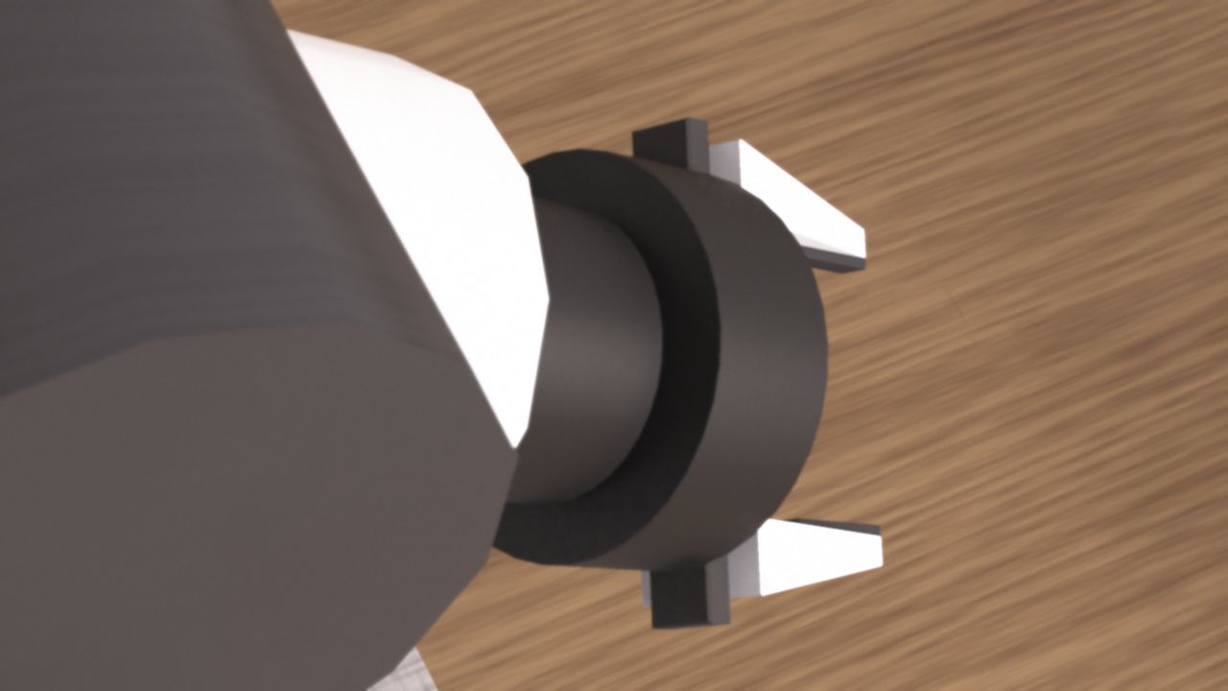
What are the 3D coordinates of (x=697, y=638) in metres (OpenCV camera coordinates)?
(0.056, 0.197, 1.823)

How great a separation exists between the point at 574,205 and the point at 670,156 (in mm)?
37

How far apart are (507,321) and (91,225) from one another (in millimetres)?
92

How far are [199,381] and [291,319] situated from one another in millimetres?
12

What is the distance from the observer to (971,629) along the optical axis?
6.004ft

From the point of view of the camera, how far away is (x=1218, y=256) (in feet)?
6.597

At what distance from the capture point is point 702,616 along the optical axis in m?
0.465

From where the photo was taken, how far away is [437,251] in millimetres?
377

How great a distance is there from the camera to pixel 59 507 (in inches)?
12.30

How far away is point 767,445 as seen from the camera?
0.444 metres

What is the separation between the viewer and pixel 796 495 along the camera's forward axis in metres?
1.888

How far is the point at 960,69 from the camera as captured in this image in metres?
2.110

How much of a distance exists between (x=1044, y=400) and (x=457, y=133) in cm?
158.0

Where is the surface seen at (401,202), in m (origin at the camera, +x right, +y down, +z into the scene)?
(-0.029, -0.020, 0.374)

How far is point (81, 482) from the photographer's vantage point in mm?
311

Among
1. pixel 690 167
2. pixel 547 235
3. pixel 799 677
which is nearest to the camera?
pixel 547 235

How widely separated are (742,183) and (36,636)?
18.4 centimetres

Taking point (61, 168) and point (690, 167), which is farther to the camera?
point (690, 167)

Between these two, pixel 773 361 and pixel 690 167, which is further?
pixel 690 167

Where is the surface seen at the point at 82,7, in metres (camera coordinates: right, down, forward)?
(-0.065, -0.041, 0.330)

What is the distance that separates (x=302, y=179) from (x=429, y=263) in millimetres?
47

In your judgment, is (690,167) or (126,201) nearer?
(126,201)

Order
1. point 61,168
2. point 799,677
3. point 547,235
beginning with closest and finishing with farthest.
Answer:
point 61,168, point 547,235, point 799,677
